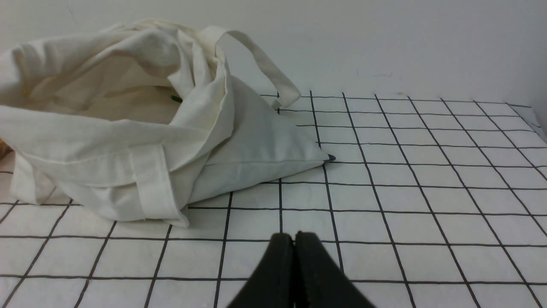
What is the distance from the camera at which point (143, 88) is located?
0.399 m

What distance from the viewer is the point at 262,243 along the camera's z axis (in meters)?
0.327

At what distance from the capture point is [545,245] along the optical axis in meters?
0.352

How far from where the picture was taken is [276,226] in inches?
13.44

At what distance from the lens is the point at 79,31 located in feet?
1.732

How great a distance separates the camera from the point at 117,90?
387 millimetres
